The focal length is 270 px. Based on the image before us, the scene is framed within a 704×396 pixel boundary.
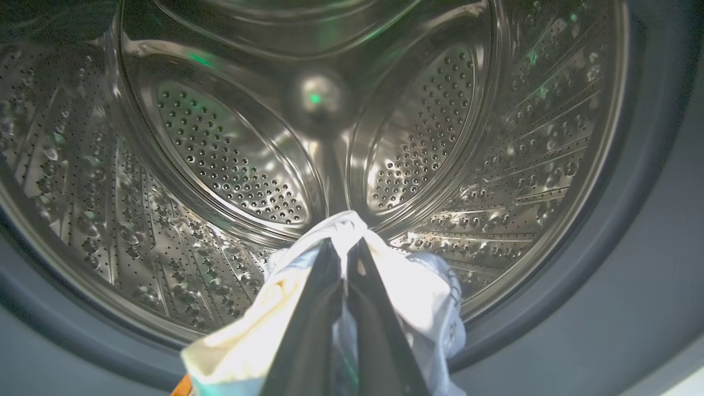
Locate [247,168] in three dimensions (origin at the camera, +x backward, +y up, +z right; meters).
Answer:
(-0.418, 0.034, -0.163)

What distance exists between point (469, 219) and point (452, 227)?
31 mm

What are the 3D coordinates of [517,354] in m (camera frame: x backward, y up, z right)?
(-0.165, -0.104, 0.105)

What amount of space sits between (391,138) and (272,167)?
0.640 ft

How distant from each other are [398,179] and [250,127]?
25.1cm

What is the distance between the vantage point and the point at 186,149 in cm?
38.5

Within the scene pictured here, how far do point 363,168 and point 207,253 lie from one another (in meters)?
0.264

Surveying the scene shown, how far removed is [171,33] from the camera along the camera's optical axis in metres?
0.301

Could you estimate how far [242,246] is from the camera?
422mm

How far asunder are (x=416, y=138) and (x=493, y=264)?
216 mm

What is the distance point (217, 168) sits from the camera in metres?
0.409

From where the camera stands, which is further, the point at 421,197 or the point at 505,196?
the point at 421,197

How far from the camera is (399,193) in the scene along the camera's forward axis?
0.469 m

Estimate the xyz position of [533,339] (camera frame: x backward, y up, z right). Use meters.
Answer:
(-0.162, -0.092, 0.113)

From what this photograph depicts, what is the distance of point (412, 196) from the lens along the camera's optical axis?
1.536 ft

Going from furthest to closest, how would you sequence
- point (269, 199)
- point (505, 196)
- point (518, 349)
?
point (269, 199)
point (505, 196)
point (518, 349)

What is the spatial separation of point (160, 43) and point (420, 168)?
1.295ft

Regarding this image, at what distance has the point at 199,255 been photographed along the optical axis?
35.5 centimetres

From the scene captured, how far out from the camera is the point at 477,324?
0.199 m

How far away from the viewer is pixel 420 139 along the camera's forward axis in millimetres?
432

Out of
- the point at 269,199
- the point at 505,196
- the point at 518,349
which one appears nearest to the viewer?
the point at 518,349

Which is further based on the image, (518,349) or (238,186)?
(238,186)

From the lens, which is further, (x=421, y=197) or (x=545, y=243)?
(x=421, y=197)
